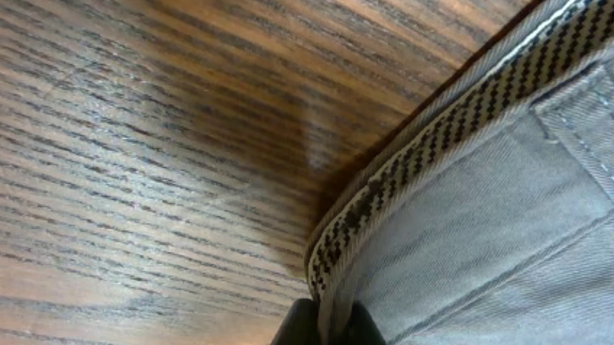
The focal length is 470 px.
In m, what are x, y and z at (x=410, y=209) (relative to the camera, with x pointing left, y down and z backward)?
(-0.019, 0.007, -0.086)

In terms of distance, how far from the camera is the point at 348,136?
0.265 ft

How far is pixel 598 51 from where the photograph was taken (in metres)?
0.073

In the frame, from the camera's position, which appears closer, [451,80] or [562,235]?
[451,80]

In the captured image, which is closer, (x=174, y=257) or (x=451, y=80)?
(x=451, y=80)

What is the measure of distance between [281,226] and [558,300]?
0.222 feet

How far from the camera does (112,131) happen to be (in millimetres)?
80

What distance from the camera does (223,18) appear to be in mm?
68

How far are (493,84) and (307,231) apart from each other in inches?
1.80

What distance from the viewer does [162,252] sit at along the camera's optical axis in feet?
0.325

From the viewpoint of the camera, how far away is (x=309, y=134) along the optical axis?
0.081 m

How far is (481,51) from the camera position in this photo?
0.234ft

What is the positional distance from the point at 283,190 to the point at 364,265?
0.021 meters

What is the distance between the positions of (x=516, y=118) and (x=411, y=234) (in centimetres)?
2.9

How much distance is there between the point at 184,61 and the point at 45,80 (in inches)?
0.85

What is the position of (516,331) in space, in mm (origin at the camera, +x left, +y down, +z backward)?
(-50, 38, -111)

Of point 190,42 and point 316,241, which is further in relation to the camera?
point 316,241

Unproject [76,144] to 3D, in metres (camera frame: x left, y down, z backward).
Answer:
(0.039, -0.005, -0.081)

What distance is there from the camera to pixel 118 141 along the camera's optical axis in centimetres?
8.1

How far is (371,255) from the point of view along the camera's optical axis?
0.297 ft
